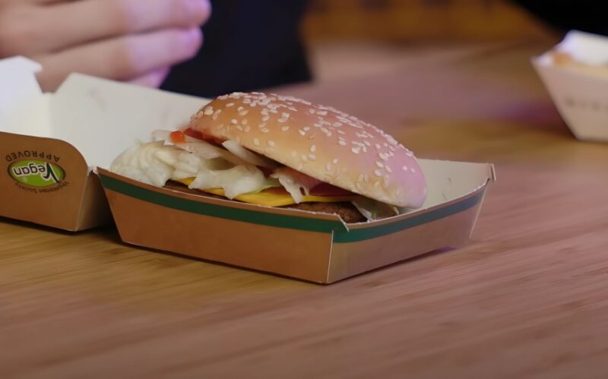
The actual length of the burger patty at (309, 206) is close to ten centimetres.
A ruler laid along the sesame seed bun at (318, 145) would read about eleven centimetres.
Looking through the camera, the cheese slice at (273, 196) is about sixty-three centimetres away.
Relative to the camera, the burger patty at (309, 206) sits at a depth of sixty-four centimetres.
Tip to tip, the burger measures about fourteen centimetres.
